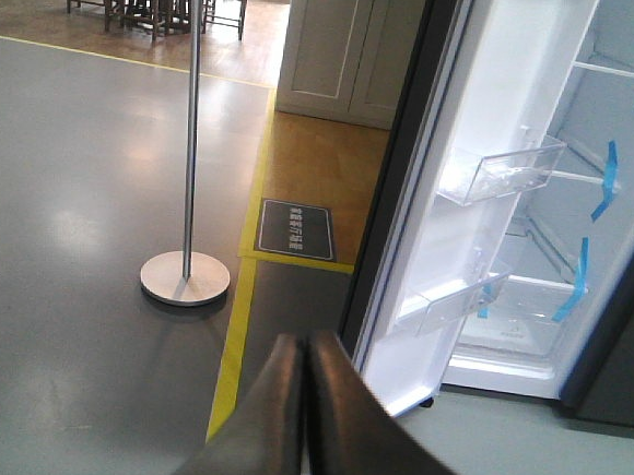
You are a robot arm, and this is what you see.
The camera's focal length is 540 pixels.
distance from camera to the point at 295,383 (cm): 9.3
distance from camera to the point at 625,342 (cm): 133.0
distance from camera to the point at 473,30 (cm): 76.0
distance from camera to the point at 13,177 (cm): 213.5
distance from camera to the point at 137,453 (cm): 115.8
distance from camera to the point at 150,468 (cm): 113.2
